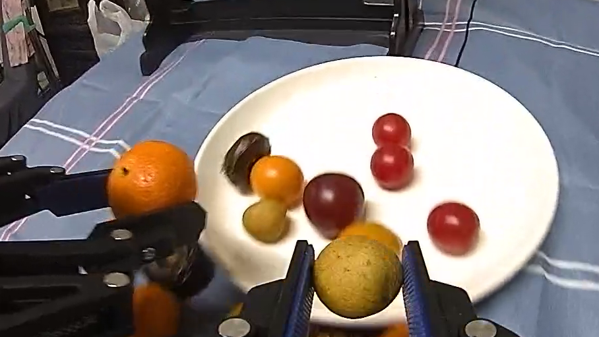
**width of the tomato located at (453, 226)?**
About 3.1 centimetres

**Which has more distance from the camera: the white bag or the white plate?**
The white bag

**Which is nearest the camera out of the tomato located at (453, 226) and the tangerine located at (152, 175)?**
The tangerine

